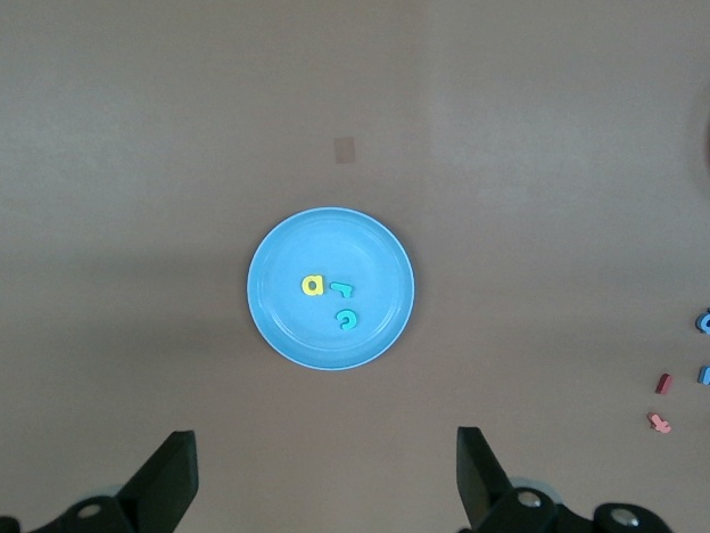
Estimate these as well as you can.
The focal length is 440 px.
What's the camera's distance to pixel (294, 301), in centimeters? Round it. Maybe 54 cm.
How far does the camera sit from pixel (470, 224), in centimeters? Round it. Roughly 54 cm from the viewpoint.
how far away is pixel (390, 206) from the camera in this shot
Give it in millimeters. 536 mm.
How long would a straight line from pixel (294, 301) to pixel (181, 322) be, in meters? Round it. About 0.15 m apart.
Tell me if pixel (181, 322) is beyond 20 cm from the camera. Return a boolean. true
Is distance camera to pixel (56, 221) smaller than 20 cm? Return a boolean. false
